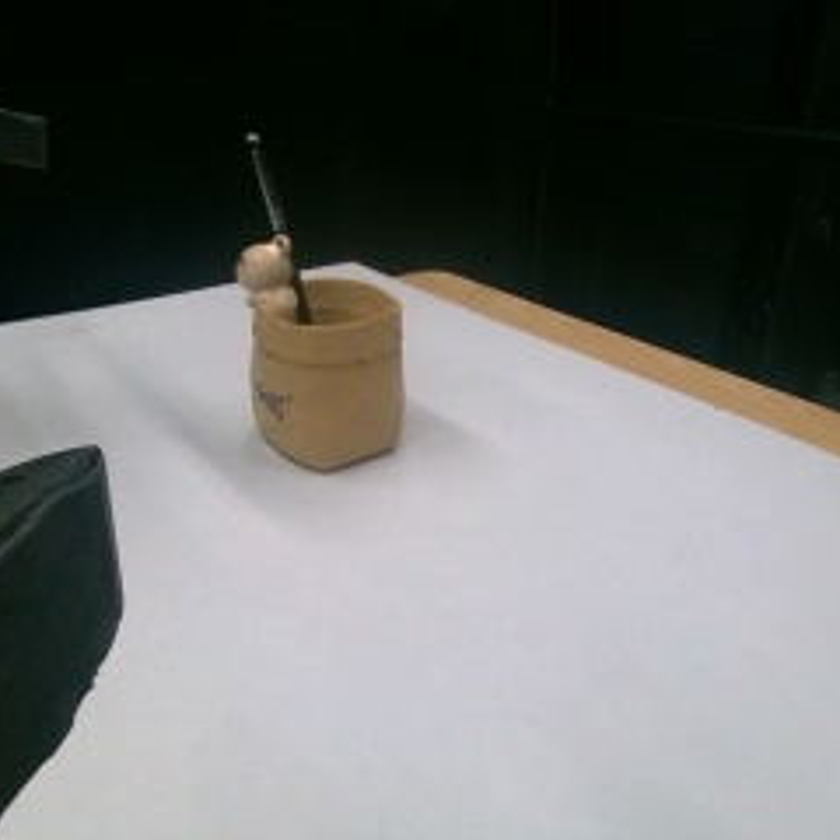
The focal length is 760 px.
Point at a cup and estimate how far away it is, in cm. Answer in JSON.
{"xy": [323, 362], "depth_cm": 35.2}
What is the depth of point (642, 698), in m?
0.25
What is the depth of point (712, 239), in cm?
151.8
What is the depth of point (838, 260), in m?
1.59
